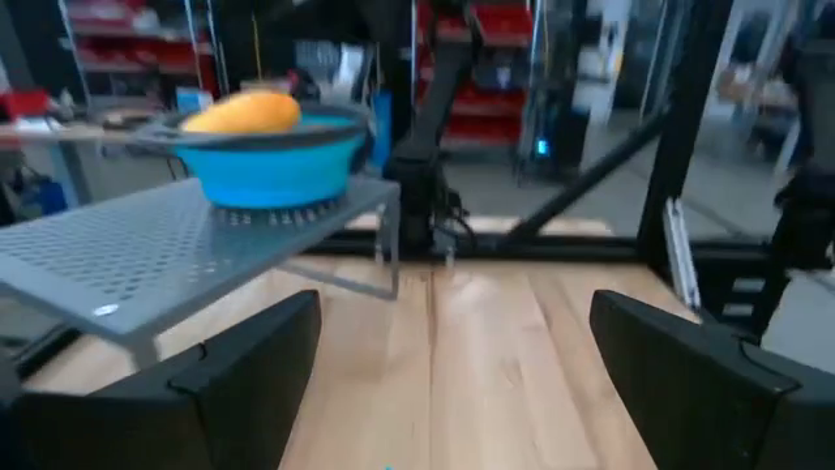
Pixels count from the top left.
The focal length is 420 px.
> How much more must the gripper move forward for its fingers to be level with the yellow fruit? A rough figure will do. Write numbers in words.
Three hundred five millimetres
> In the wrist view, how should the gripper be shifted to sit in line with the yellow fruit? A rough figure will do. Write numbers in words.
One hundred sixty millimetres to the left and thirty-three millimetres up
